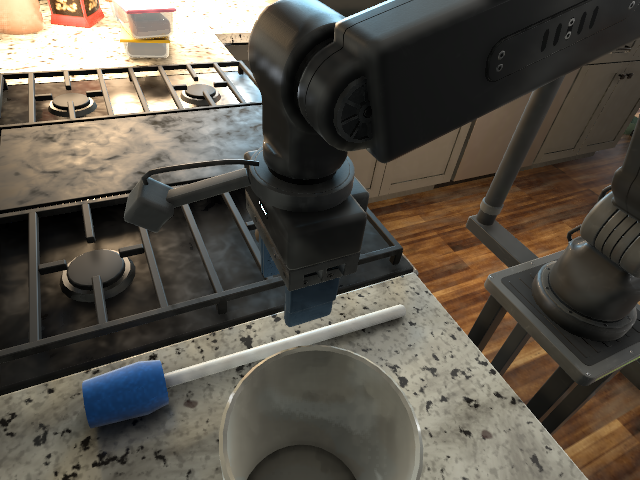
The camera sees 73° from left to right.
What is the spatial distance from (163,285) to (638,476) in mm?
1617

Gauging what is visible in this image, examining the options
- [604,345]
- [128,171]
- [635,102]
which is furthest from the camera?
[635,102]

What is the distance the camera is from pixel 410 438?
0.29 metres

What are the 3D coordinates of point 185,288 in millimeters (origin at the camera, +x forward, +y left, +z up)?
(562, 174, -63)

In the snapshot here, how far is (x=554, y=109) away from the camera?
233.4 centimetres

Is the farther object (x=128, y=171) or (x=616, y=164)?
(x=616, y=164)

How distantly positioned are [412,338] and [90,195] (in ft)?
1.63

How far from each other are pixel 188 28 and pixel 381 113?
1.34 meters

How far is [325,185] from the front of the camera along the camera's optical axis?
27.0 centimetres

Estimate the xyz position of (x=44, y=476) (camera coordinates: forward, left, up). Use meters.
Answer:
(0.385, 0.245, -0.210)

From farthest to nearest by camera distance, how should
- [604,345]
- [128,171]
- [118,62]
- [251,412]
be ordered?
[118,62] > [128,171] > [604,345] > [251,412]

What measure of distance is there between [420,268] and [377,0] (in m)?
1.26

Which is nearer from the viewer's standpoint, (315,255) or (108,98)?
(315,255)

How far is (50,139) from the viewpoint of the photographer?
728 millimetres

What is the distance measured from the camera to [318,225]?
26.2 centimetres

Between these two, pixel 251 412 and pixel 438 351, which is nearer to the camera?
pixel 251 412

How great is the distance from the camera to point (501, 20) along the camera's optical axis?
0.20 meters

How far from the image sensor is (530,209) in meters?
2.45

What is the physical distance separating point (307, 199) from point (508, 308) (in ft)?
1.56

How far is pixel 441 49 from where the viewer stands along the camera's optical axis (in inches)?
7.48

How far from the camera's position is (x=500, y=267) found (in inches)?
80.74

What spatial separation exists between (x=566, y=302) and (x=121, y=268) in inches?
23.24

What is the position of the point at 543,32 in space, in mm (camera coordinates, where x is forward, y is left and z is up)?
(211, -109, 101)
